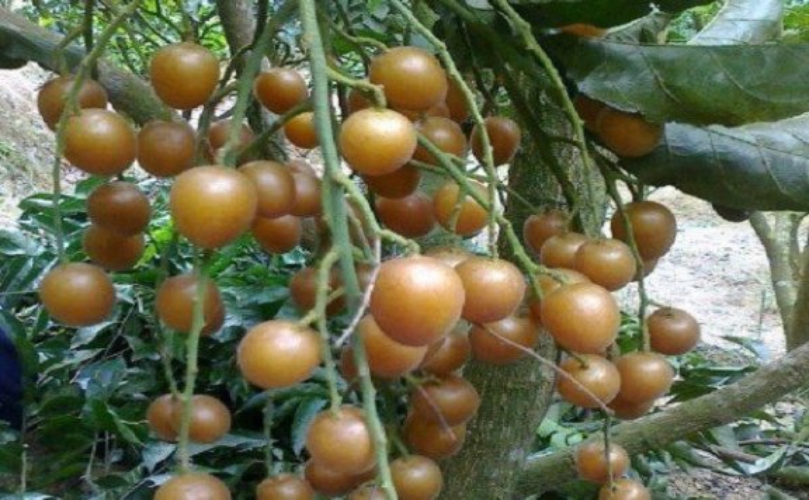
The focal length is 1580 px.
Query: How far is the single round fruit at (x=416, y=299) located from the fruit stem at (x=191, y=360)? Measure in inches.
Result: That's roughly 3.3in.
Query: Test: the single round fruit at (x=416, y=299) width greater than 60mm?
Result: Nope.
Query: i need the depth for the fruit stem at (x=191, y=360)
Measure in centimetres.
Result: About 54.6cm from the camera.
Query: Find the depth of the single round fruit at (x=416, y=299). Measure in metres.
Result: Depth: 0.525m.
